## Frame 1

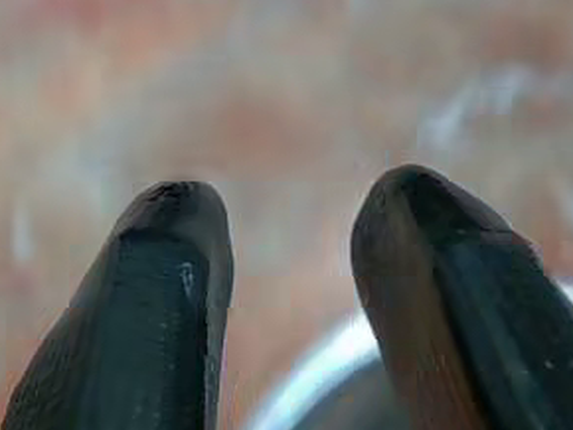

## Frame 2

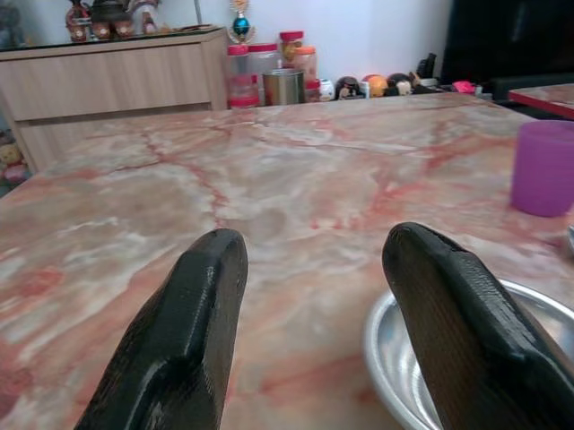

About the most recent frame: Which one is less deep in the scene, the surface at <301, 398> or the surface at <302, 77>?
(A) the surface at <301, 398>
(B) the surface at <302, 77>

A

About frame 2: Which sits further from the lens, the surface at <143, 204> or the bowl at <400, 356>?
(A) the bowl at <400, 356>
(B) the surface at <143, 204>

B

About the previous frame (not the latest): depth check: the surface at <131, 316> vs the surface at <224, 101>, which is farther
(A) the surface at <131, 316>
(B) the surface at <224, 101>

B

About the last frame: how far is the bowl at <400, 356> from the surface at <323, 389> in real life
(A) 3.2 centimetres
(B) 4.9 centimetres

B

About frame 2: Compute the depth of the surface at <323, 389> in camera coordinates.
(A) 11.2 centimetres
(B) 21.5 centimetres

B

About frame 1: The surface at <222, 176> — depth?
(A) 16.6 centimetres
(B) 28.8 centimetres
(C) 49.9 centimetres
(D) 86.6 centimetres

B

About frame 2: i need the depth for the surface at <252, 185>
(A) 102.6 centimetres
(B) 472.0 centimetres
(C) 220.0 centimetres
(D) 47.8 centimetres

D

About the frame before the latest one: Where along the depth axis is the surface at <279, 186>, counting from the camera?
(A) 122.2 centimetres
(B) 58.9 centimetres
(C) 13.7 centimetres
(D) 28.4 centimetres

D

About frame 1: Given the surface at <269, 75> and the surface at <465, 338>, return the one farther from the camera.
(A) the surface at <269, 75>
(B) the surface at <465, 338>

A

